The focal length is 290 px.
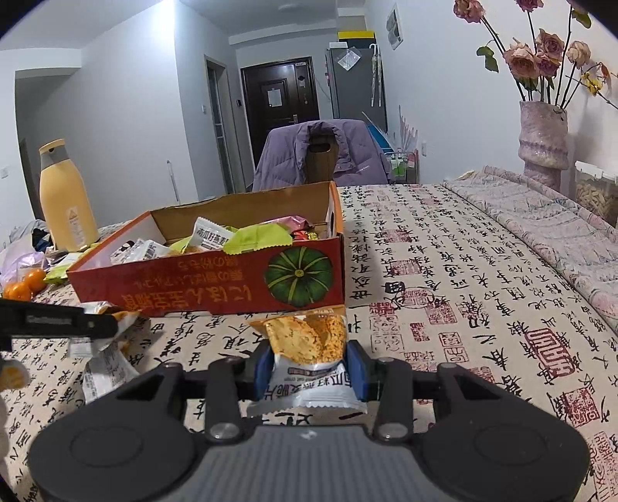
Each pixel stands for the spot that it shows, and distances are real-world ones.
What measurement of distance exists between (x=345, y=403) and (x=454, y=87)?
1489 mm

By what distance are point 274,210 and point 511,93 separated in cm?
90.6

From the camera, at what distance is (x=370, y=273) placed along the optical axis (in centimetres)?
31.2

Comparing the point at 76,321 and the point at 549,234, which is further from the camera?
the point at 549,234

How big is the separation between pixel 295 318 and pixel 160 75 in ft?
10.283

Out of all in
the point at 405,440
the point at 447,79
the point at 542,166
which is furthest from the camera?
the point at 447,79

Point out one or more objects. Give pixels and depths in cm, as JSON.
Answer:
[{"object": "calligraphy tablecloth", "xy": [464, 278], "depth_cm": 27.9}, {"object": "similar oat crisp packet", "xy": [306, 343], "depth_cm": 13.9}, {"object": "open red cardboard box", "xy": [201, 286], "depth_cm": 25.5}]

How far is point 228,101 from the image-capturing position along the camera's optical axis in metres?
3.483

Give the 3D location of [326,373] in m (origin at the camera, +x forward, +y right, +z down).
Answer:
(0.125, 0.007, 0.043)

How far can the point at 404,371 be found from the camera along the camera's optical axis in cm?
8.6

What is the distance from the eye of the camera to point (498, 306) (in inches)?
9.07

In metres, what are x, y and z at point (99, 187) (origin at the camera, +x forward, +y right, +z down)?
(2.588, -2.483, -1.075)

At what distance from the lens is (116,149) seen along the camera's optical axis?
2380 millimetres

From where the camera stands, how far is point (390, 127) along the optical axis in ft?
8.199

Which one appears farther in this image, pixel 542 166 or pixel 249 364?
pixel 542 166

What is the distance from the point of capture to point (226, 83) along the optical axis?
10.960 feet

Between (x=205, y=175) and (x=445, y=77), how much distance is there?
8.453 feet

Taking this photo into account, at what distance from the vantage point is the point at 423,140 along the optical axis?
166.2 centimetres
